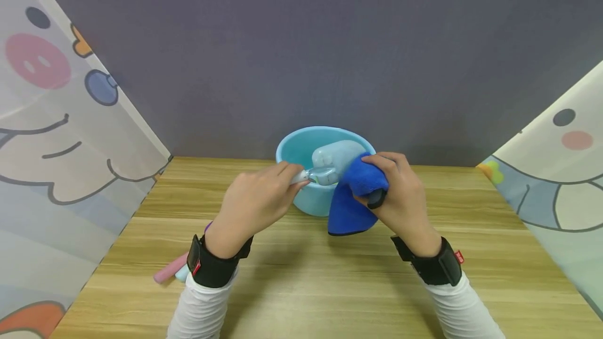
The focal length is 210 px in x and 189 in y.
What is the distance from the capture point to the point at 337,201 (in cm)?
38.8

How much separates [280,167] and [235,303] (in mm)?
321

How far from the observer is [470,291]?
0.303 m

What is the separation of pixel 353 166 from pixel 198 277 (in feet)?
0.857

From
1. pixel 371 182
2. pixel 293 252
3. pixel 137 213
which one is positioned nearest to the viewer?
pixel 371 182

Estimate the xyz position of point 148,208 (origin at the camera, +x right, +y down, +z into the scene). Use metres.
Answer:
(-0.402, 0.113, 0.552)

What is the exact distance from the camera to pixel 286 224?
0.533m

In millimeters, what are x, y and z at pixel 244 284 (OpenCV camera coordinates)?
(-119, 256, 426)

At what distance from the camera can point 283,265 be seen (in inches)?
18.06

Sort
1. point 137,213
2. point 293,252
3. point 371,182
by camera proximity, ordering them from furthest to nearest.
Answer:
point 137,213, point 293,252, point 371,182

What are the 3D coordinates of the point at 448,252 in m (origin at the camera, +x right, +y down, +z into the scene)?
(0.204, 0.128, 0.298)

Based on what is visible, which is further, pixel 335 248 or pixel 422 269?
pixel 335 248

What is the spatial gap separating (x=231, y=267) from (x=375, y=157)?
9.94 inches

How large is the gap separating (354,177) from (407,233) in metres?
0.118

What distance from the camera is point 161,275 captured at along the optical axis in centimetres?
41.1

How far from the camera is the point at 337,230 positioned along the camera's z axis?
1.338ft

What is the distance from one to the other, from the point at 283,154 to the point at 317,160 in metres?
0.176

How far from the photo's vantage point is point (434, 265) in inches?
11.50

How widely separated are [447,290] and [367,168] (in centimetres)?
22.3

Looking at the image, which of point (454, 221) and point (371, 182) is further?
point (454, 221)

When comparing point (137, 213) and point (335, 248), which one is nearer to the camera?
point (335, 248)

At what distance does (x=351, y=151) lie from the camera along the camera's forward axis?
0.317m

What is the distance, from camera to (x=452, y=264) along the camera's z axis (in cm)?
29.7
